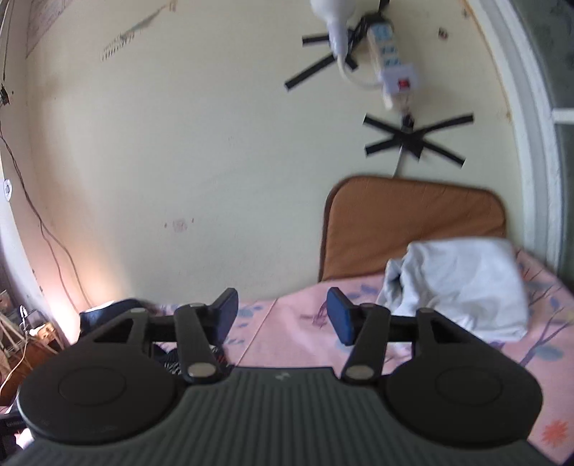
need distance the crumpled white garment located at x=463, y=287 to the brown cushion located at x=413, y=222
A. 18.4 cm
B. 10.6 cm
A. 18.4 cm
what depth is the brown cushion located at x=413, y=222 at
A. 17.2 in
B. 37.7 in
A. 17.2 in
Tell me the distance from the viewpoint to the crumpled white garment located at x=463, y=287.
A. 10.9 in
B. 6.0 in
A. 10.9 in
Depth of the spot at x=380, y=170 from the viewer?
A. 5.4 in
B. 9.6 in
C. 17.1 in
C. 17.1 in
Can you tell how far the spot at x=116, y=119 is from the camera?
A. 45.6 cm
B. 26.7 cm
A. 45.6 cm
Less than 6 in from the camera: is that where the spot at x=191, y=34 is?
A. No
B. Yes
A. No
